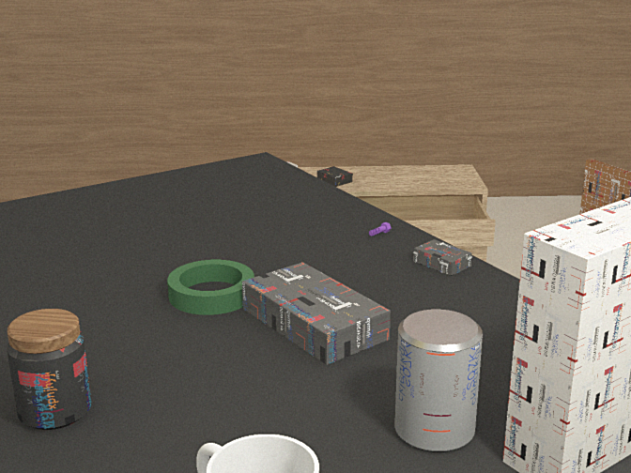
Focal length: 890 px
| distance from the spot at pixel (x=295, y=312) to the can at (x=438, y=379) | 24 centimeters |
| farther item, the spot at pixel (x=295, y=312) vs the can at (x=438, y=379) | The spot at pixel (x=295, y=312) |
| depth separation the box at (x=604, y=332) to the spot at pixel (x=287, y=298) | 30 centimeters |
| the spot at pixel (x=247, y=264) range from camera | 117 centimeters |
| the spot at pixel (x=350, y=177) distance from lens | 268 centimeters |
| foreground pick, the spot at pixel (x=227, y=219) vs the spot at pixel (x=517, y=458) | The spot at pixel (x=517, y=458) |
